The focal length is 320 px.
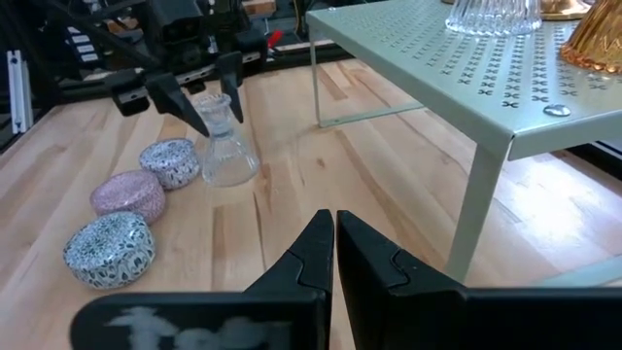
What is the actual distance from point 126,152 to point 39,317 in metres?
0.25

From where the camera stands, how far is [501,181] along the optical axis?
0.33 metres

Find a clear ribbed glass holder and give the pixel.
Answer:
(226,151)

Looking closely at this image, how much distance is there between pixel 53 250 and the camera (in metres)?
0.30

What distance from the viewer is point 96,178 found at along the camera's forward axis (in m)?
0.40

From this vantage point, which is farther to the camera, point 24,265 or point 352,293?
point 24,265

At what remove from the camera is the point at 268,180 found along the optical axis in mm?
364

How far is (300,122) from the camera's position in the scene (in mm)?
473

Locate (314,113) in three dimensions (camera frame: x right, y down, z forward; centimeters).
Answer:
(0.6, -9.4, 49.4)

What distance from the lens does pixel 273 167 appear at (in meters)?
0.39

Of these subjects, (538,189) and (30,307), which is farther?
(538,189)

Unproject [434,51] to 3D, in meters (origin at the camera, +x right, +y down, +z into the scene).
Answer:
(0.084, -0.083, 0.213)

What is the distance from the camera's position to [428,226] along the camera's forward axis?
290 millimetres

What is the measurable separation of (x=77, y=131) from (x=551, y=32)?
2.054 ft

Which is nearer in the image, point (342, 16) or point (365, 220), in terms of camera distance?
point (365, 220)

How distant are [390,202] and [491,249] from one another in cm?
9.7

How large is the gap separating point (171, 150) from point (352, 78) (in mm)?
370

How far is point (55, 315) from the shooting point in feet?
0.81
